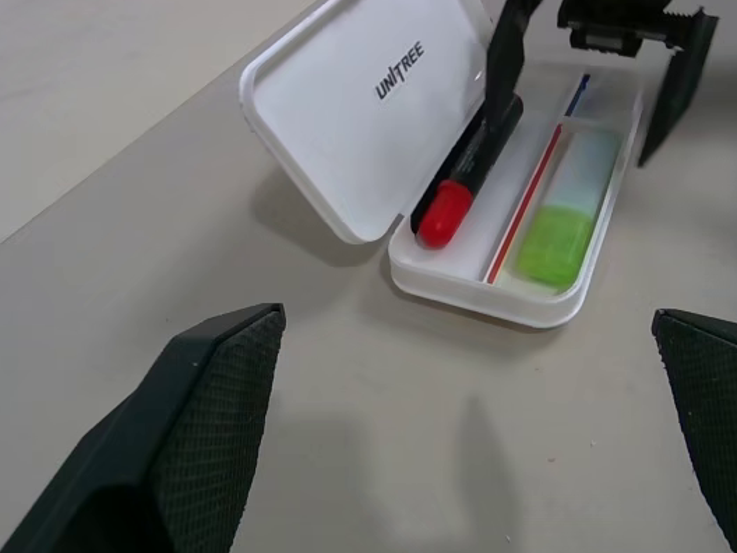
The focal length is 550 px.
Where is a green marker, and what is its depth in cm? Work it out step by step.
Pixel: (571, 210)
Endpoints: (545, 194), (596, 215)
Size in pixels = sqrt((596 - 545)^2 + (215 - 194)^2) = 55 px
Actual size: about 2.6 cm
Distance from the camera = focal length * actual size / size in pixels = 550 * 2.6 / 55 = 26.0 cm
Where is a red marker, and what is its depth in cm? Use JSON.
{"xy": [462, 187], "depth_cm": 26.3}
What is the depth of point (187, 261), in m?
0.282
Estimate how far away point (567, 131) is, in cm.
30.0
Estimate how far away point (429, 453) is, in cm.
19.9
